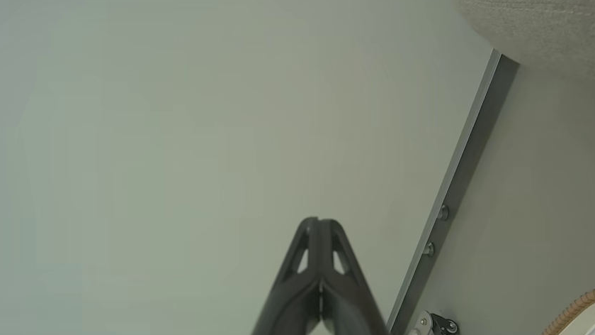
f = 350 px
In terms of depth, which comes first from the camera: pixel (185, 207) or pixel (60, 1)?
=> Looks like pixel (60, 1).
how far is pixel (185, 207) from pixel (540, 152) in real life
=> Close to 645mm.
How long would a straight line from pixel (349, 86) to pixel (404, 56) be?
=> Close to 103mm.
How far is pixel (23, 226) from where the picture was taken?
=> It's 650mm away.
